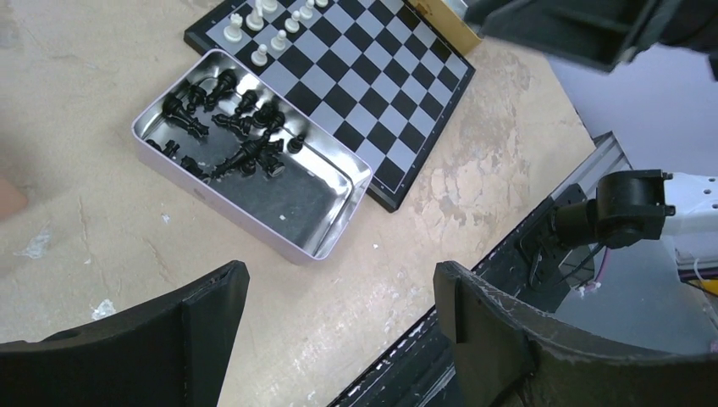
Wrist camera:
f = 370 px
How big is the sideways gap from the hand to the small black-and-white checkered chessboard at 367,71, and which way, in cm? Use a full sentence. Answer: With respect to the gripper tips, the lateral displacement of the small black-and-white checkered chessboard is 1.2 centimetres right.
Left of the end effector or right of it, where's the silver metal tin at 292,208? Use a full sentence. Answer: With respect to the fingers, the silver metal tin is located on the left.
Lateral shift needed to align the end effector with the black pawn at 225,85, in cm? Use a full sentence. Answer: In the left-right direction, the black pawn at 225,85 is displaced from the claw by 12.7 centimetres left.
